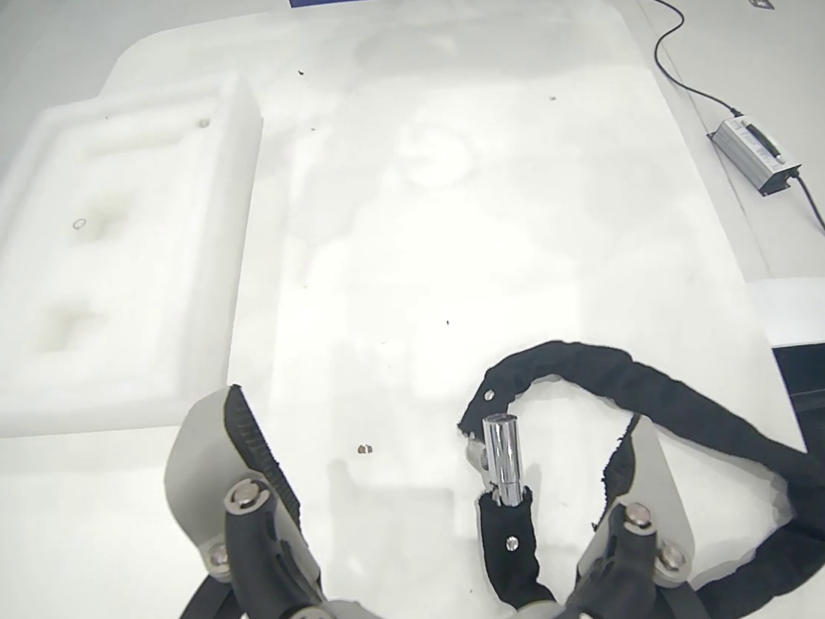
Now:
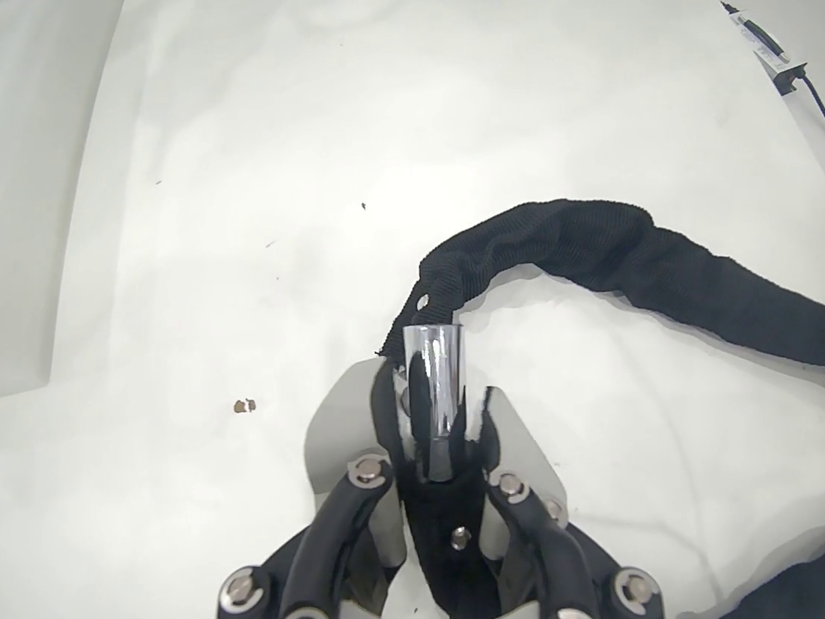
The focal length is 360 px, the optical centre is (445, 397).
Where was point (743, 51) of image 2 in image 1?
[713, 223]
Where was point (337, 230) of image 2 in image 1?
[430, 337]
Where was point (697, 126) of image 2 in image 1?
[672, 284]
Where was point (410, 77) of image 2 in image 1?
[481, 233]
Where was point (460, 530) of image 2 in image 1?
[512, 538]
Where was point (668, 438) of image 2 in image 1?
hidden
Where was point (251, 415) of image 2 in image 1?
[369, 456]
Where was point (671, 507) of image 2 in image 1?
hidden
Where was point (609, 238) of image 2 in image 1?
[605, 366]
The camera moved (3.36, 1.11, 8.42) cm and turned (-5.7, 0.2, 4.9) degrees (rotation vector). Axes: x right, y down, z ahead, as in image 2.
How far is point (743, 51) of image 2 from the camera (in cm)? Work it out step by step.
Same point in image 1: (713, 223)
Lens distortion: too large to triangulate
Depth ≈ 17.9 cm
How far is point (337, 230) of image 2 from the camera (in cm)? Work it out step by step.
Same point in image 1: (430, 337)
Lens distortion: small
Without the rotation = (430, 337) rotated by (5.7, -0.2, -4.9) degrees = (422, 301)
Shift in x = 422 - 337 = 85 px
Pixels from centre = 422 - 445 = -23 px
Depth = (focal length × move right - pixels from centre × move ahead) / shift = (360 × 3.36 - (-23) × 8.42) / 85 = (1209.6 - (-193.66)) / 85 = 1403.26 / 85 = 16.5 cm
